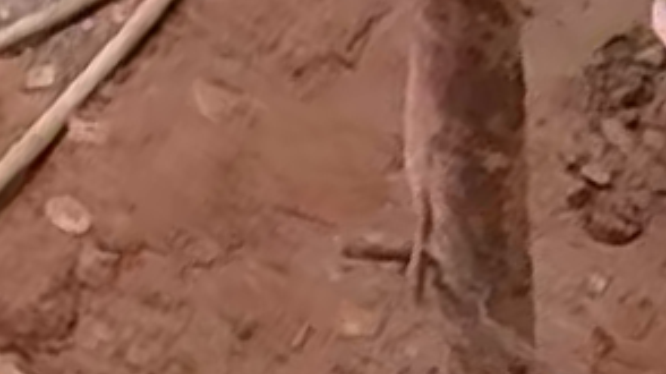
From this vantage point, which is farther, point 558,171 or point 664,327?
point 558,171

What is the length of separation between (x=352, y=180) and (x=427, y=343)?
16.3 centimetres

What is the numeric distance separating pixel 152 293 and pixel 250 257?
8.3 cm

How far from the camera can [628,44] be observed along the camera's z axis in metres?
1.323

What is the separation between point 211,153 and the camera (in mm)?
1216

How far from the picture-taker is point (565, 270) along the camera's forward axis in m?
1.151

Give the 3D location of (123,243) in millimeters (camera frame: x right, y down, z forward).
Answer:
(-153, 41, 1152)

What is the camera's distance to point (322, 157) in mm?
1214

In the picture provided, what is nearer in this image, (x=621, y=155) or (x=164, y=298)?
(x=164, y=298)

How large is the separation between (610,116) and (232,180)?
32.5cm

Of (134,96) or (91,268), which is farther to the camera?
(134,96)

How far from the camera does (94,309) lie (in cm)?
110.5

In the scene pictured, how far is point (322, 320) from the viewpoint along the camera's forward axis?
3.705 feet

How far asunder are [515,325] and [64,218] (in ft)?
1.805

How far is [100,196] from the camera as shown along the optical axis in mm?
1177

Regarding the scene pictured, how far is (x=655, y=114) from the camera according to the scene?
4.194 ft

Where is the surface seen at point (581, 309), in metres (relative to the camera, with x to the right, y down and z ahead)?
(0.182, 0.090, 1.130)

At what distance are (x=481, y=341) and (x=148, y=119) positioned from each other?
1.979 ft

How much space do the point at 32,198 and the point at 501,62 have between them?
0.646 meters

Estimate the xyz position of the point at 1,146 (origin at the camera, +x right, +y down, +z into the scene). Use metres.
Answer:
(-0.255, -0.032, 1.219)

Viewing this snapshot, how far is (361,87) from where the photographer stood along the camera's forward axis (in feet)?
4.175
